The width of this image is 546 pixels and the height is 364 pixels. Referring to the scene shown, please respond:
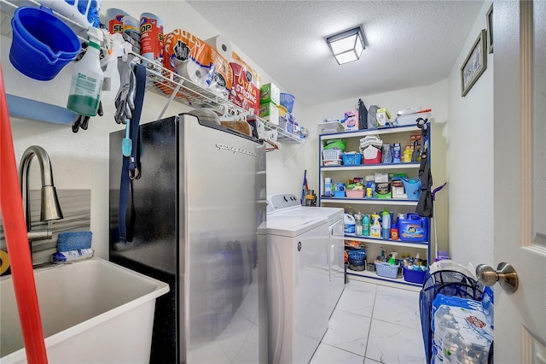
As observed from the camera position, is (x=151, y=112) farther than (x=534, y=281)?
Yes

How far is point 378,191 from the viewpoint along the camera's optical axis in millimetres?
2883

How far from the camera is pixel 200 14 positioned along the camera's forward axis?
166 cm

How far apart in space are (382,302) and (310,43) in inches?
108

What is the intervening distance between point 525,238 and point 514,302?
0.16 m

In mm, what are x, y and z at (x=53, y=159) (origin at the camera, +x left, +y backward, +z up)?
(955, -923, 98)

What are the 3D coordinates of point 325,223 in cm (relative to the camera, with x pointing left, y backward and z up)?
(-44, -178, -35)

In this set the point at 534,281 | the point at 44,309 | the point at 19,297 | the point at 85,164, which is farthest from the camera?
the point at 85,164

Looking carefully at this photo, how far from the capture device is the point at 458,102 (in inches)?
86.5

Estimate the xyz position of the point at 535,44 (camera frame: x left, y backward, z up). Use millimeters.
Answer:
(-606, -490, 318)

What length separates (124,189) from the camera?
35.2 inches

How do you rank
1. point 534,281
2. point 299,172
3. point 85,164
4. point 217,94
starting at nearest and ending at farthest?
point 534,281 → point 85,164 → point 217,94 → point 299,172

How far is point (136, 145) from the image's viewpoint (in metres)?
0.87

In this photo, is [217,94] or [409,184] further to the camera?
[409,184]

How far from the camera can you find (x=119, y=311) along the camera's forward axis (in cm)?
60

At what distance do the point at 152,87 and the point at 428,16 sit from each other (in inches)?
85.0

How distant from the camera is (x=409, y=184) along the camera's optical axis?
2.63m

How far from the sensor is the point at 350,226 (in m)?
2.95

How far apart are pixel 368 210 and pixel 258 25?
8.89ft

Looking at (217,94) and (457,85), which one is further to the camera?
(457,85)

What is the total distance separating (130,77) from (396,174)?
3.05 meters

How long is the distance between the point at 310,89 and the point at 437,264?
2463mm

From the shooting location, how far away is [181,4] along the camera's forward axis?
1.52 meters
